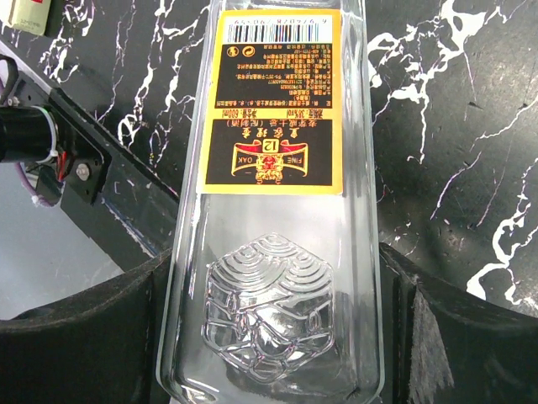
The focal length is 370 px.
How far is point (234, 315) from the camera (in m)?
0.10
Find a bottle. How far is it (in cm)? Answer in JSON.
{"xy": [271, 336], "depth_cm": 9.9}
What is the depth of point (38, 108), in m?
0.41
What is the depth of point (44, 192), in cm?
46.9
